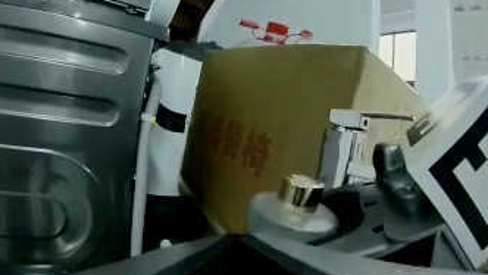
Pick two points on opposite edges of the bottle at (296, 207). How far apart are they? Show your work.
Real size ≈ 5.9 cm
Edges: (252, 200), (333, 213)
Size in the image = √((333 - 252)² + (213 - 200)²) = 82 px
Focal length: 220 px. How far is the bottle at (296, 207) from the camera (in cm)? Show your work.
Distance from the camera = focal length · real size / size in the image = 220 · 5.9 / 82 = 15.8 cm
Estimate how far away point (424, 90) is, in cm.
127.8
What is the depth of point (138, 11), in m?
0.374
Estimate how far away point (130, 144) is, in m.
0.398
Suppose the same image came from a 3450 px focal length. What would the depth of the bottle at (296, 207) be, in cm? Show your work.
Distance from the camera = focal length · real size / size in the image = 3450 · 5.9 / 82 = 248.2 cm
